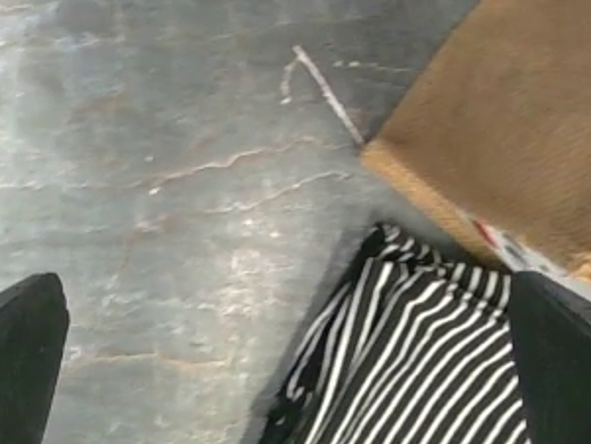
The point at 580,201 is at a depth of 23.2 centimetres.
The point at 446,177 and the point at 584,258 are 9.2 centimetres apart.
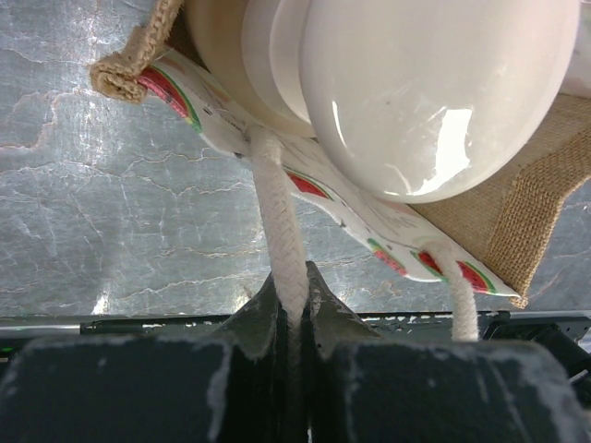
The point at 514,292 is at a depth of 18.5 centimetres.
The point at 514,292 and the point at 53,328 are 32.6 centimetres apart.
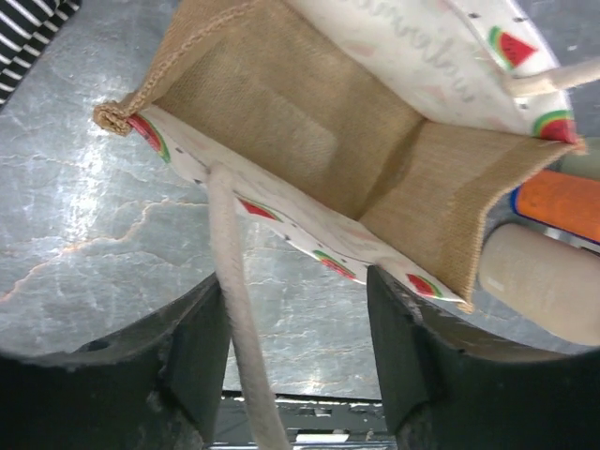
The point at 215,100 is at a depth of 27.5 centimetres.
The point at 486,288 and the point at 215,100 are 36.4 centimetres apart.
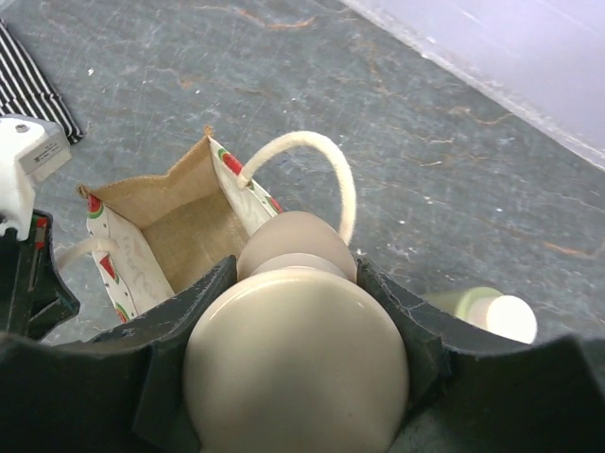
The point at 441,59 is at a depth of 57.6 centimetres.
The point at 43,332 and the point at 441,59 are 61.8 centimetres apart.
